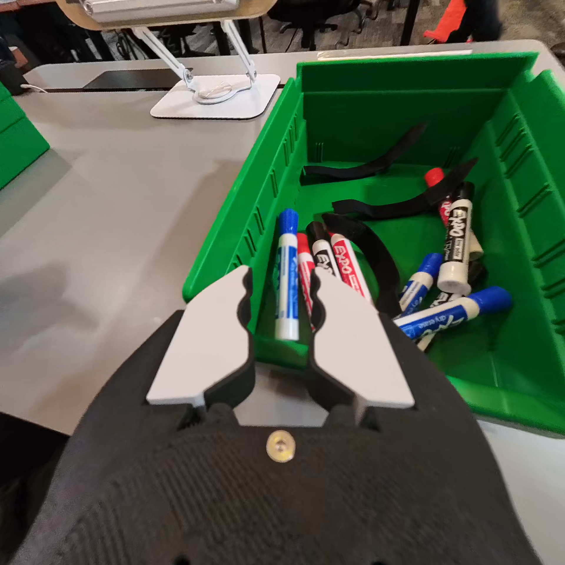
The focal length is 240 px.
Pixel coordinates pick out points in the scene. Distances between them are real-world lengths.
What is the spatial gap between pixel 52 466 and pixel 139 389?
0.325 metres

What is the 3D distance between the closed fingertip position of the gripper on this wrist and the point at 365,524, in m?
0.117

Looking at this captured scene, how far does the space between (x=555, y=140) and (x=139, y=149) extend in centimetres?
50.0

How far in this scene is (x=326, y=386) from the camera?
0.071m

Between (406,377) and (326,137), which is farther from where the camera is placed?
(326,137)

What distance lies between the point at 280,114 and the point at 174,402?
23.6 centimetres

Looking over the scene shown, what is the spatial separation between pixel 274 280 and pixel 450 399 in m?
0.175

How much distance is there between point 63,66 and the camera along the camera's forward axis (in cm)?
66.2

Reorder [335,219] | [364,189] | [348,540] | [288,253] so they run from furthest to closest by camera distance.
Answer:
[364,189]
[335,219]
[288,253]
[348,540]

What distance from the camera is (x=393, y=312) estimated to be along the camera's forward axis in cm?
18.0

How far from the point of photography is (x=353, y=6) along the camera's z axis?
5.077 feet

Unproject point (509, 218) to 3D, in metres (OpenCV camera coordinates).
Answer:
(0.181, -0.051, 0.189)

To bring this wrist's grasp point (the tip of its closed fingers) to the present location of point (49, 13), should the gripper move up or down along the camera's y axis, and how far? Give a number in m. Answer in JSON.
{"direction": "up", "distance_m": 1.697}

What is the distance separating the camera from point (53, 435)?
0.287 metres

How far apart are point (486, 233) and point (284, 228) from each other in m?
0.181

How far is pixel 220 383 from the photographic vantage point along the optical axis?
0.067 metres

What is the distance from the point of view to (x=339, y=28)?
2566 millimetres

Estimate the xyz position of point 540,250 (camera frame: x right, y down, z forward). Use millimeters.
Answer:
(173, -21, 159)

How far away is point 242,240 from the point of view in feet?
0.543

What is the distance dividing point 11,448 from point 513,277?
53.2cm

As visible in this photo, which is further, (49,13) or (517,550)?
(49,13)

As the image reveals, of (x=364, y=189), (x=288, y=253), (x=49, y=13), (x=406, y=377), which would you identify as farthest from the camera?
(x=49, y=13)

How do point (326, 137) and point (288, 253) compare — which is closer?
point (288, 253)

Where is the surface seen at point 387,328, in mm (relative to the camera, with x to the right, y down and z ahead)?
(39, 17, 88)

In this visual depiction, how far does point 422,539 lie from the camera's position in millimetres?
39

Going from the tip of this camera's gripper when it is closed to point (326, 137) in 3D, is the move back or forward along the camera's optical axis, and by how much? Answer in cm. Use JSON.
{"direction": "forward", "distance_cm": 15.2}

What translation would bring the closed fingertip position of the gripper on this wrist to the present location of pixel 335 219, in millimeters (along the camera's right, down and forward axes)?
(50, -53, 78)
